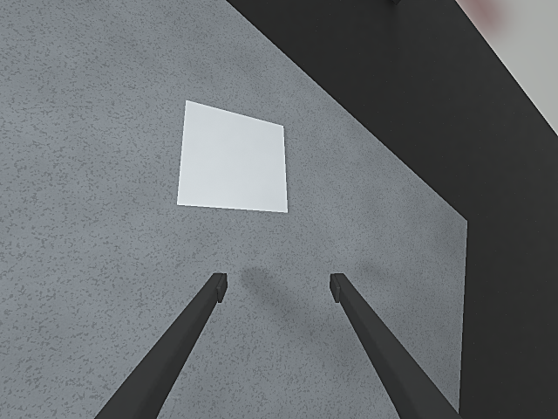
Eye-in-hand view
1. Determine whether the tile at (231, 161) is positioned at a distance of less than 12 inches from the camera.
Yes.
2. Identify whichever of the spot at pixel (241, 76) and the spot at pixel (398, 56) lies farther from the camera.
The spot at pixel (398, 56).
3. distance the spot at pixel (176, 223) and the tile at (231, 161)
3 inches.
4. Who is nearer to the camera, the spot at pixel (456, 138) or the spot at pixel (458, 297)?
The spot at pixel (458, 297).
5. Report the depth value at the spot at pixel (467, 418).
43 inches.
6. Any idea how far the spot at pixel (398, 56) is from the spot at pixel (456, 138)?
35 inches.
